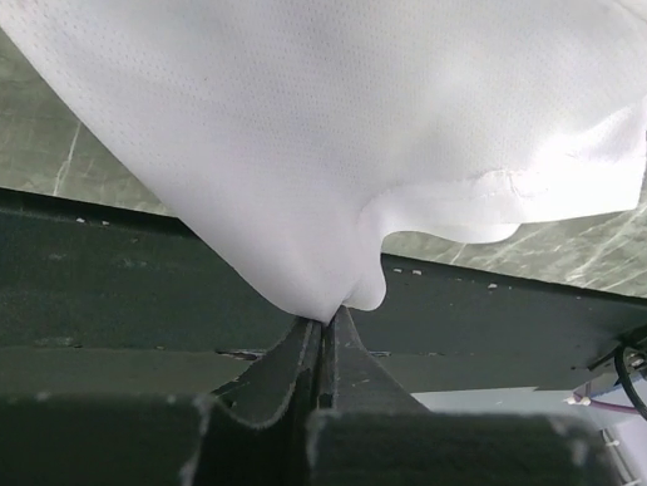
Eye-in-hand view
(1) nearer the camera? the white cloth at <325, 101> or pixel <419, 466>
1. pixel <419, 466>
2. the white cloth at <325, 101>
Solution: 1.
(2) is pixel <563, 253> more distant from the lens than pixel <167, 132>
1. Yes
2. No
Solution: 1.
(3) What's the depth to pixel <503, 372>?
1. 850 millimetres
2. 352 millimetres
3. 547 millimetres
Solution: 2.
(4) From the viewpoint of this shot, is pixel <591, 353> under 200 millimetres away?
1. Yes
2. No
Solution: 2.
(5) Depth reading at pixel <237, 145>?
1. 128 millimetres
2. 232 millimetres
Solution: 1.
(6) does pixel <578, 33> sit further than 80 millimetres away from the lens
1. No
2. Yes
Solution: 2.
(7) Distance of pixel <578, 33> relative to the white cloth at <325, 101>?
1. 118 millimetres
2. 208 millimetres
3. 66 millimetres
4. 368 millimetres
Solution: 3.
